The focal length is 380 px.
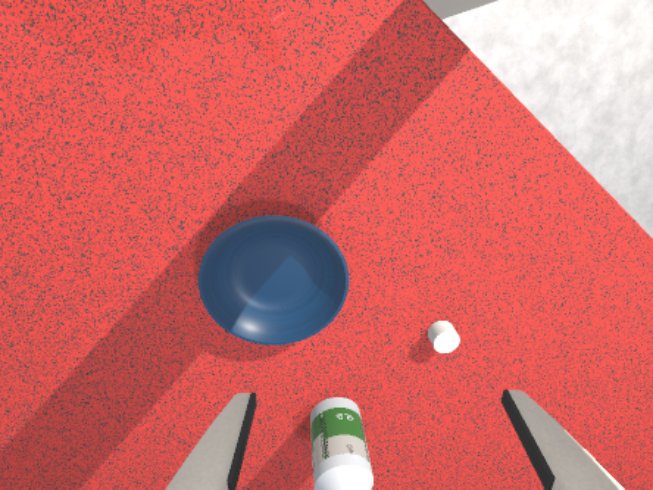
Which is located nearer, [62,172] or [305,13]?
[305,13]

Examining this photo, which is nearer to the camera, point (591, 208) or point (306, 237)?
point (306, 237)

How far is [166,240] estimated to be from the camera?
0.351m

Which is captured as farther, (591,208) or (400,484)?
(400,484)

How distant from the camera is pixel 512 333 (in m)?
0.433

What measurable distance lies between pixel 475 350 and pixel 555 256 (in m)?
0.137

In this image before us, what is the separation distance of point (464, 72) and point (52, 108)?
12.90 inches

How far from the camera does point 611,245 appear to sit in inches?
15.54

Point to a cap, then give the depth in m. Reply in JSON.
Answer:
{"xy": [443, 337], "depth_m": 0.401}

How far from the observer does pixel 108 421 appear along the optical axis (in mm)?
433

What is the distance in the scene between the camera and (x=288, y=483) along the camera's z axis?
503 millimetres

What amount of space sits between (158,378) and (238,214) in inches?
8.23

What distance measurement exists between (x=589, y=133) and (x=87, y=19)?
4.674ft

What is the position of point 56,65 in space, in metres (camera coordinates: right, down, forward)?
(-0.199, -0.133, 0.287)

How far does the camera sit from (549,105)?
117.7cm

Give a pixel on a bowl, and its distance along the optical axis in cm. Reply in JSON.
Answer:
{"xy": [274, 280], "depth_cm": 37.3}

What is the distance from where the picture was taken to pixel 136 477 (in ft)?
1.551

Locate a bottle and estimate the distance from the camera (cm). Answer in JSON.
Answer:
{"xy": [340, 458], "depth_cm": 37.9}

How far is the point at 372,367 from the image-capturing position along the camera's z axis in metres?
0.435

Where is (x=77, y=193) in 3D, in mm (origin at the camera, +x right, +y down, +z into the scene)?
(-209, -43, 327)
